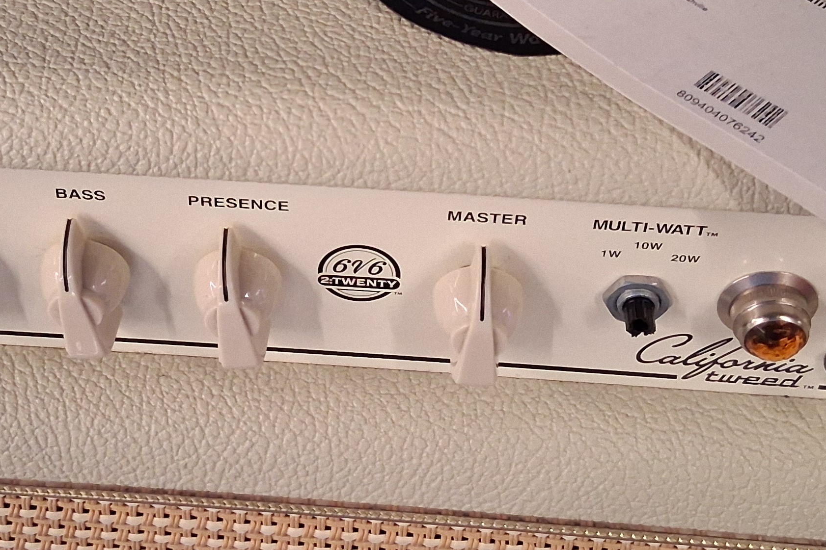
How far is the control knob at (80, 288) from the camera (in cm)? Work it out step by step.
Opposite edges: (77, 218), (77, 358)
Physical size ≈ 2.8 cm
Size in the image = 358 - 218 = 140 px
Focal length ≈ 1500 px
Depth = focal length * physical size / size in the image = 1500 * 2.8 / 140 = 30.0 cm
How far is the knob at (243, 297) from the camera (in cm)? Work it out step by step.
Opposite edges: (234, 226), (234, 368)
Physical size ≈ 2.8 cm
Size in the image = 368 - 226 = 142 px
Depth = focal length * physical size / size in the image = 1500 * 2.8 / 142 = 29.6 cm
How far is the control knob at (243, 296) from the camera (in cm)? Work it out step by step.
Opposite edges: (252, 249), (222, 365)
Physical size ≈ 2.4 cm
Size in the image = sqrt((252 - 222)^2 + (365 - 249)^2) = 120 px
Depth = focal length * physical size / size in the image = 1500 * 2.4 / 120 = 30.0 cm
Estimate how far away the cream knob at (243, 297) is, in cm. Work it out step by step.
Opposite edges: (250, 247), (221, 365)
Physical size ≈ 2.4 cm
Size in the image = sqrt((250 - 221)^2 + (365 - 247)^2) = 122 px
Depth = focal length * physical size / size in the image = 1500 * 2.4 / 122 = 29.5 cm
